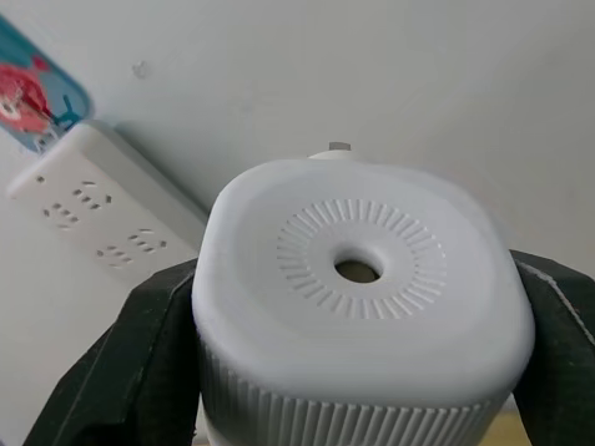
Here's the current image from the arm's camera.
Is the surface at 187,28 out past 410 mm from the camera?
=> no
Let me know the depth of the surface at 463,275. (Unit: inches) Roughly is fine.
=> approx. 3 in
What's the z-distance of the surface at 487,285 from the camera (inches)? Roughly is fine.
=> approx. 3 in
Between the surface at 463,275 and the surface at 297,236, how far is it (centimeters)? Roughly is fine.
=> approx. 3 cm
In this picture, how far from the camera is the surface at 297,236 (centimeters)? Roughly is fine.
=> approx. 9 cm
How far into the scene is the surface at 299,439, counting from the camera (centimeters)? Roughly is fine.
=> approx. 7 cm
